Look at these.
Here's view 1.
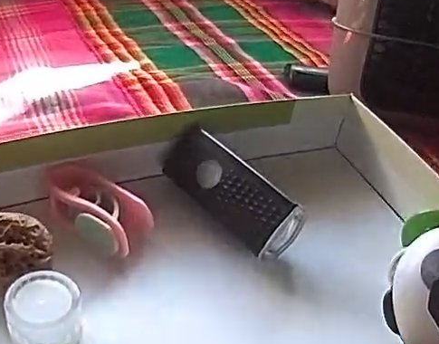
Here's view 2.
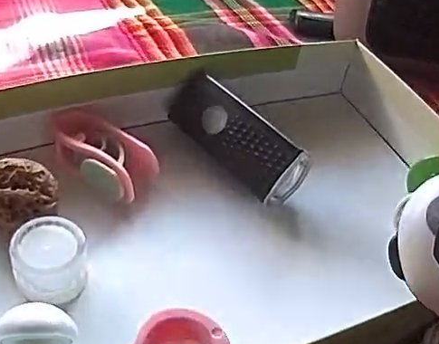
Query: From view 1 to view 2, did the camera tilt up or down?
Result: down
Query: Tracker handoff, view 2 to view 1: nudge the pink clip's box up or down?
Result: down
